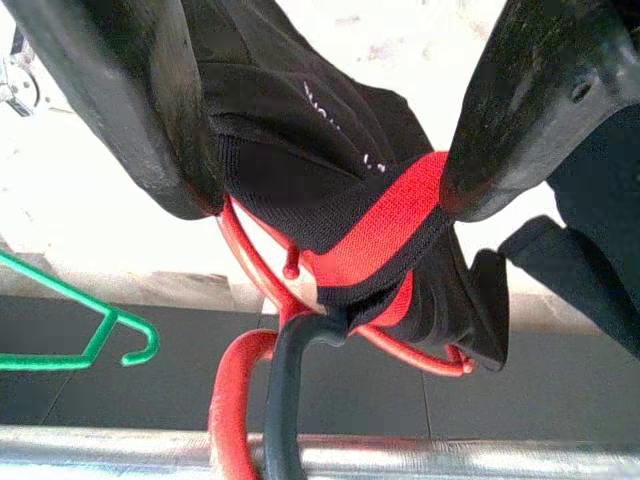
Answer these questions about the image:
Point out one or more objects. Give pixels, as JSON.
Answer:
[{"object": "red hanger", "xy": [288, 302]}]

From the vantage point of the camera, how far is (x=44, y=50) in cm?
5.7

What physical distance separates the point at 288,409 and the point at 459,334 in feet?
0.48

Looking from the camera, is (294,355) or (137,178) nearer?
(137,178)

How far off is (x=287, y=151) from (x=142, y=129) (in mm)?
81

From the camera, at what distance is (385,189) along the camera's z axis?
0.11 m

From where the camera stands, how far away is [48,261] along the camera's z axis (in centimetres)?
124.0

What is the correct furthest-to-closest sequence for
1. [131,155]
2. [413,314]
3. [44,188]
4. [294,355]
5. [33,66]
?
[44,188], [33,66], [413,314], [294,355], [131,155]

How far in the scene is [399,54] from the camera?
775 millimetres

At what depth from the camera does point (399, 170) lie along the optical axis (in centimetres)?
10.8

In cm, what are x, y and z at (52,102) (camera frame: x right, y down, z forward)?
(-46.7, -24.8, 69.4)

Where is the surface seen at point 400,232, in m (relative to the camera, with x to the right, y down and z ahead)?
(0.022, -0.003, 0.110)

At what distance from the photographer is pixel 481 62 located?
7.8 centimetres

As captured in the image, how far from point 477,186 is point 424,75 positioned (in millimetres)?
800

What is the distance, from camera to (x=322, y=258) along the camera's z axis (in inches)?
4.76

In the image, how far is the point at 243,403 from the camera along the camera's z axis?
0.326ft

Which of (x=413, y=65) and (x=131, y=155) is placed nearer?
(x=131, y=155)

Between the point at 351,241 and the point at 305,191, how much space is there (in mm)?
21
